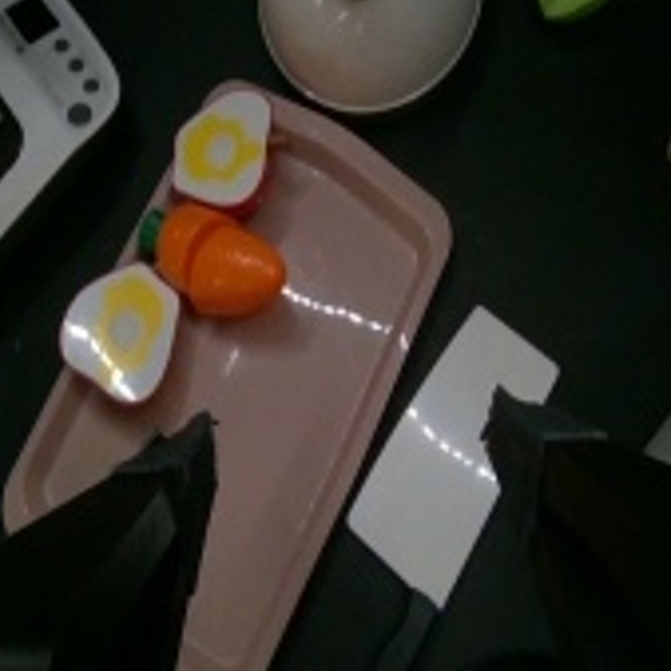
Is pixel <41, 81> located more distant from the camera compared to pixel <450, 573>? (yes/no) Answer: Yes.
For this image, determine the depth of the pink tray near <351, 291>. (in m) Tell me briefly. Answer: Roughly 0.315 m.
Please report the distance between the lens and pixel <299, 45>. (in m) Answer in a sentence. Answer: It's roughly 0.316 m from the lens.
